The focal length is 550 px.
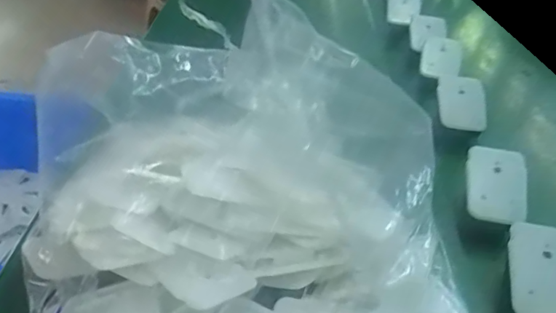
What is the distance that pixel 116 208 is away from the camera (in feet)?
1.099

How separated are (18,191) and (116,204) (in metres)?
0.492

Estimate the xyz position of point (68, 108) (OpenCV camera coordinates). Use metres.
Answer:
(-0.109, -0.025, 0.287)

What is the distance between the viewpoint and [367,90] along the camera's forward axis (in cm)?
31.3

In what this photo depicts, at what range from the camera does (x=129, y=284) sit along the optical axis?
325mm

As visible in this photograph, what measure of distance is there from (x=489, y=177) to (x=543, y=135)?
0.501 ft

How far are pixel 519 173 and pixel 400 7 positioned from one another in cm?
34.4

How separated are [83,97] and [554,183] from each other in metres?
0.363

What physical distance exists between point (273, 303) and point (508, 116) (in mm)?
337

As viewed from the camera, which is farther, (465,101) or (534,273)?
(465,101)

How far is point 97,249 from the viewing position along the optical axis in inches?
12.51

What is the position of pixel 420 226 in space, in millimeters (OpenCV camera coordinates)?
(79, 39, 308)

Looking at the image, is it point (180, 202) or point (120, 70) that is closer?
point (120, 70)

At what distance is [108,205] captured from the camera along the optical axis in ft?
1.095

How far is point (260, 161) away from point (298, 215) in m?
0.055

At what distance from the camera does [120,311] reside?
31.6cm

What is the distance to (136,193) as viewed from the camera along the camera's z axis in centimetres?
33.9

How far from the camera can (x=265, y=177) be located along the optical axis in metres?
0.367

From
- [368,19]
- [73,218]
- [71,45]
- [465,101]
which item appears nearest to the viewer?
[71,45]

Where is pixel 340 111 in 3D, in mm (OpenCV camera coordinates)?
(39, -28, 346)

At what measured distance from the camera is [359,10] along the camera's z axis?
0.800m

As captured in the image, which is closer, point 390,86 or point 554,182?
point 390,86

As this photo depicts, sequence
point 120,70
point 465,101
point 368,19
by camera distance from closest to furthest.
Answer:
1. point 120,70
2. point 465,101
3. point 368,19
